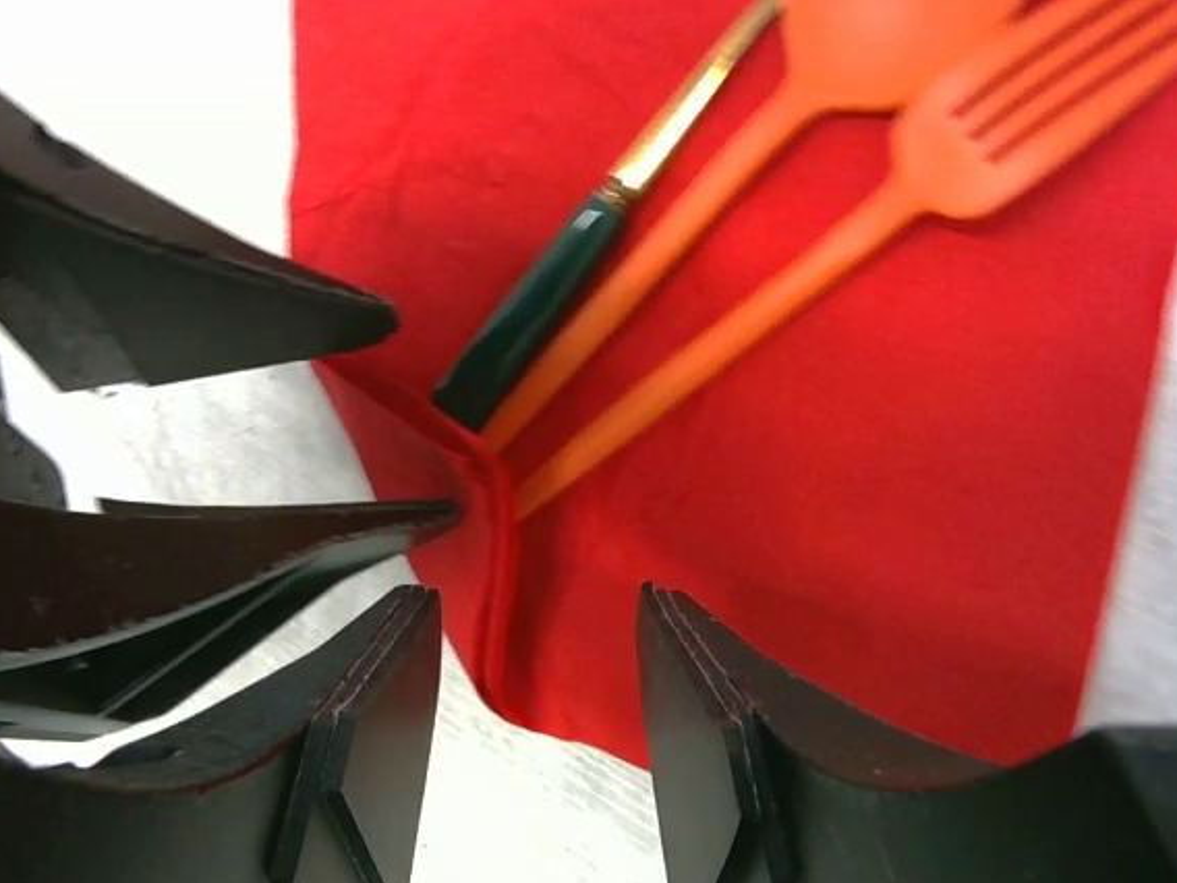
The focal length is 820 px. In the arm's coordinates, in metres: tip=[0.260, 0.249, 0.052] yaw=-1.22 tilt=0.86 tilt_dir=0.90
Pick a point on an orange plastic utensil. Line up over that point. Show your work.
Orange plastic utensil: at (1070, 69)
Where the gripper would land: (630, 543)
Gap right in the image: about 0.078 m
Gap up in the image: about 0.089 m
Image right, in the arm's axes = (cos(yaw), sin(yaw)) = (cos(-1.22), sin(-1.22)) = (0.344, -0.939)
Image up, in the arm's axes = (-sin(yaw), cos(yaw)) = (0.939, 0.344)
Move = gap right * image right + gap up * image up = 0.078 * (0.344, -0.939) + 0.089 * (0.939, 0.344) = (0.110, -0.043) m
Target = tip + move = (0.260, 0.249) + (0.110, -0.043) = (0.370, 0.206) m
Distance to move = sqrt(0.110^2 + (-0.043)^2) = 0.118 m
Lined up before moving (within 0.02 m)? 0.118 >= 0.02, so no
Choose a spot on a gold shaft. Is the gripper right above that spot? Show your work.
Gold shaft: at (633, 173)
Where the gripper would land: (630, 543)
Gap right in the image: about 0.001 m
Gap up in the image: about 0.081 m
Image right, in the arm's axes = (cos(yaw), sin(yaw)) = (cos(-1.22), sin(-1.22)) = (0.344, -0.939)
Image up, in the arm's axes = (-sin(yaw), cos(yaw)) = (0.939, 0.344)
Move = gap right * image right + gap up * image up = 0.001 * (0.344, -0.939) + 0.081 * (0.939, 0.344) = (0.076, 0.027) m
Target = tip + move = (0.260, 0.249) + (0.076, 0.027) = (0.336, 0.276) m
Distance to move = sqrt(0.076^2 + 0.027^2) = 0.081 m
Lined up (within 0.02 m)? 0.081 >= 0.02, so no
